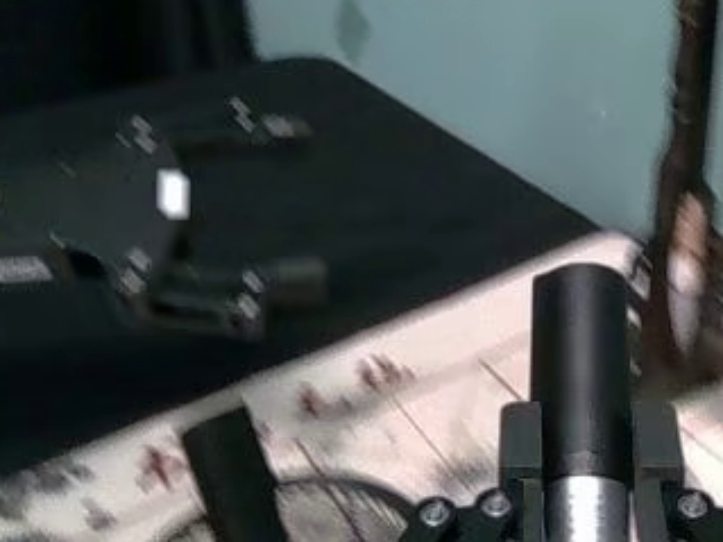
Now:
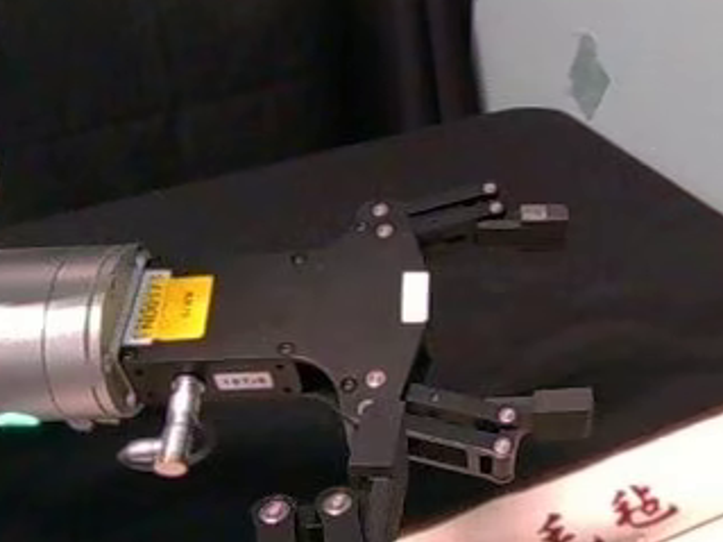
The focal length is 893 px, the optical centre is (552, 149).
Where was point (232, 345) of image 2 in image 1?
[8, 241]
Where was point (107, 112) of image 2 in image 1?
out of view
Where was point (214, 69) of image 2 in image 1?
out of view
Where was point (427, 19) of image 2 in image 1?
out of view
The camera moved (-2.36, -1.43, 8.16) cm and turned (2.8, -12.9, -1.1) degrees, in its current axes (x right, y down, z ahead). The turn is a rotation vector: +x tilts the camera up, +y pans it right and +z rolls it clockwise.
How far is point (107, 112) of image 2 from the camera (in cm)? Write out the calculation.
Same point in image 1: out of view, so can't triangulate
Depth ≈ 77.6 cm
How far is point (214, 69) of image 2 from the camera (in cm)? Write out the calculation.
Same point in image 1: out of view, so can't triangulate
Depth ≈ 81.7 cm
